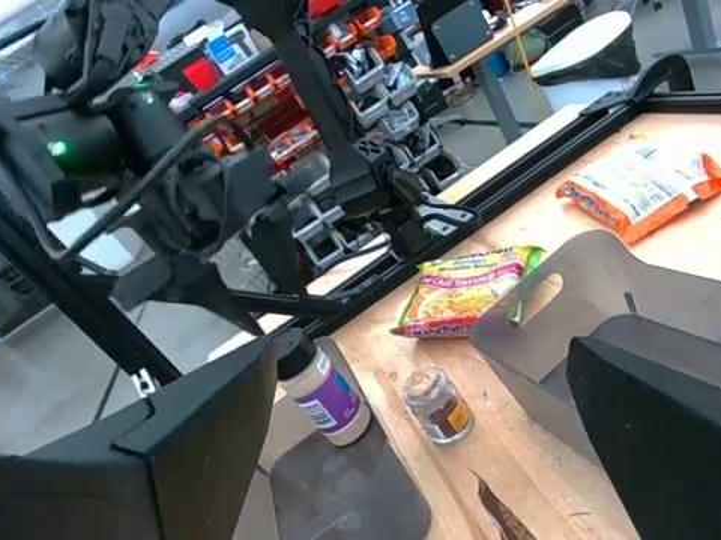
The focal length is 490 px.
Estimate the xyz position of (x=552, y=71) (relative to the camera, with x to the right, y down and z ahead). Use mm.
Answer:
(787, -816, 1967)

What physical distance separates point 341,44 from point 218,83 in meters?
0.55

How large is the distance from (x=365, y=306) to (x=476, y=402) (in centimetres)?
25.8

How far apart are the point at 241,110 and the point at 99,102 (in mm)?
1872

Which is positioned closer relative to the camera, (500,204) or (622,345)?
(622,345)

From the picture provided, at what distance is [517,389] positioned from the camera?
0.34 meters

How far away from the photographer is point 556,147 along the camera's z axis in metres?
0.69

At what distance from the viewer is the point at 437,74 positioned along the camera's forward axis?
2169 mm

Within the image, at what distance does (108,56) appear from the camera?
13.02 inches

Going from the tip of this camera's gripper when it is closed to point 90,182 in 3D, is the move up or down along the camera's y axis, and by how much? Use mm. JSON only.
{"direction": "up", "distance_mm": 77}

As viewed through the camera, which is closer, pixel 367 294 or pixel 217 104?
pixel 367 294

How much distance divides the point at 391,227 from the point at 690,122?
15.22 inches

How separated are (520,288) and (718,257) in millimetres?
175

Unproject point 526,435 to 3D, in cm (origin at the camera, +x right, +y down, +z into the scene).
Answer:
(12.3, 12.3, 35.5)

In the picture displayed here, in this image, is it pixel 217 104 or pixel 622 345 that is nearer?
pixel 622 345

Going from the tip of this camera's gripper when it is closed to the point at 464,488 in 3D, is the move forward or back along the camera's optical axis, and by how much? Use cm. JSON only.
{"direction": "forward", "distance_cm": 23.9}

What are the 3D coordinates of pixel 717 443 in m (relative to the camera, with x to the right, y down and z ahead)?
(0.049, 0.024, 0.064)

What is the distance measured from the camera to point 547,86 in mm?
2027

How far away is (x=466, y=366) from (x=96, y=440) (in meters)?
0.41

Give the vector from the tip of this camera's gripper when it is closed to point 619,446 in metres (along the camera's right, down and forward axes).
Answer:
(0.033, 0.013, -0.023)

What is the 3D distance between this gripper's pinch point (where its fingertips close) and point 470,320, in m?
0.36

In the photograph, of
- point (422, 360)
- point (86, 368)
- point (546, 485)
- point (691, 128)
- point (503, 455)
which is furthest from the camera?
point (86, 368)

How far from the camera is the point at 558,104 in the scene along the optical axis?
2.06 metres

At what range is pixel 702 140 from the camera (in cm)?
52.9

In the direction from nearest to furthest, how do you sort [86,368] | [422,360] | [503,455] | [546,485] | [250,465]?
[250,465] → [546,485] → [503,455] → [422,360] → [86,368]

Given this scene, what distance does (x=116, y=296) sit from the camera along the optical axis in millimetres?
338

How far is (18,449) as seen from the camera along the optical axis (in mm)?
3349
